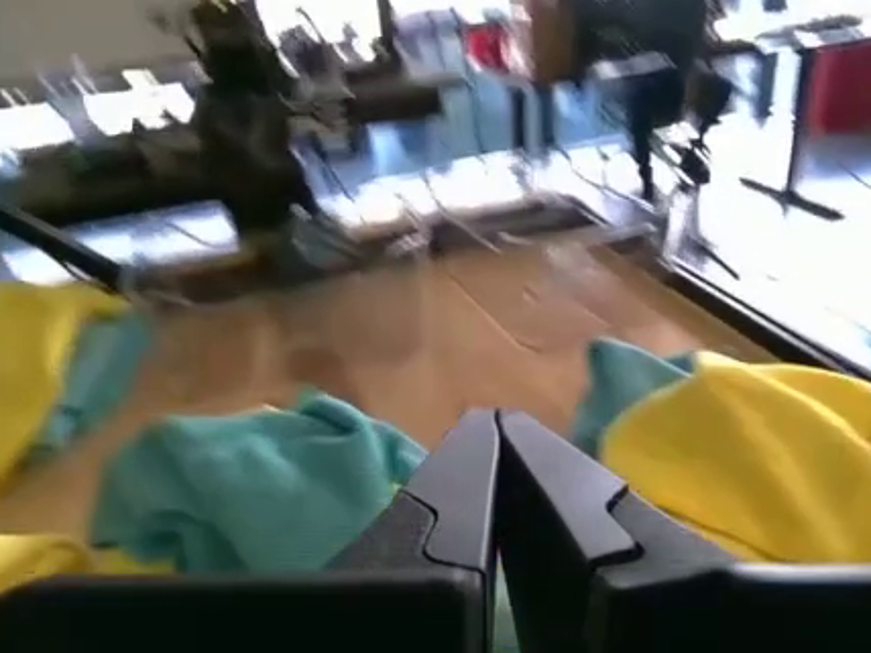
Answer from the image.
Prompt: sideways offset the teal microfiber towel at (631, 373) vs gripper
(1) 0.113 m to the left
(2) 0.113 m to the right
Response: 2

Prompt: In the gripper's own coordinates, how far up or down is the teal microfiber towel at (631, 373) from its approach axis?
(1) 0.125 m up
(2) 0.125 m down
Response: 2

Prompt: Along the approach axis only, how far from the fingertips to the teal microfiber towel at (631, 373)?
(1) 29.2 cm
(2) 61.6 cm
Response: 1

